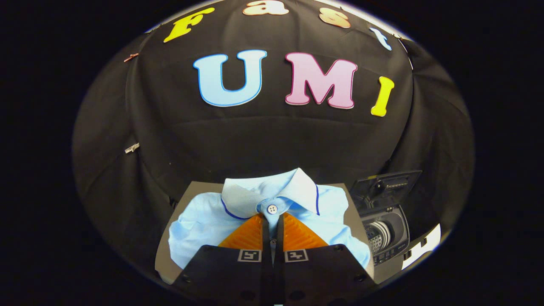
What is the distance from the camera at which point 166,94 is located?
17.19 inches

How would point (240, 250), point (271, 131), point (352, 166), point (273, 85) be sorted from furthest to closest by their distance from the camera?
point (352, 166), point (271, 131), point (273, 85), point (240, 250)

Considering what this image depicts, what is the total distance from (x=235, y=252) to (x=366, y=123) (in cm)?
86.2

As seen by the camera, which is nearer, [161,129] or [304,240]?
[304,240]

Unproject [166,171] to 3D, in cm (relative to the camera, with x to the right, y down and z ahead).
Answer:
(-71.0, 10.0, 71.3)

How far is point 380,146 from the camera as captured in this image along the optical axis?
2.461 ft

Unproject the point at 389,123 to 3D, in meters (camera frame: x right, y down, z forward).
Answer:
(0.746, -0.266, 0.646)

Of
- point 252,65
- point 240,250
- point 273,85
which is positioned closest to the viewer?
point 240,250

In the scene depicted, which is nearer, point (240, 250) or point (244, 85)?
point (240, 250)

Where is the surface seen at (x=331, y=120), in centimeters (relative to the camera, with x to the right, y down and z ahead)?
(28.5, -21.9, 63.9)

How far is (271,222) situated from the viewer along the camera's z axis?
119 mm

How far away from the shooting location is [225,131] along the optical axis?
0.621 meters

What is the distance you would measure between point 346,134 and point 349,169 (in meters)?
0.309

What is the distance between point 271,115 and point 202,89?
0.344m

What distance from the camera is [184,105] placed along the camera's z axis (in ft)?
1.644

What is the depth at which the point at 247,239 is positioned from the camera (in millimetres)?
87

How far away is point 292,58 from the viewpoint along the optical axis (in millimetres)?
437

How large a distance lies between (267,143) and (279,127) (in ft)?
0.361

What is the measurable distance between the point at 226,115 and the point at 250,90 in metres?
0.168

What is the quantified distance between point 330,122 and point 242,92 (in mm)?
451

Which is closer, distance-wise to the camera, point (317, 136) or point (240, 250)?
point (240, 250)

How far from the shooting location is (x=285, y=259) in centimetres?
5.9

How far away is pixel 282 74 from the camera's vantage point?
0.487 meters
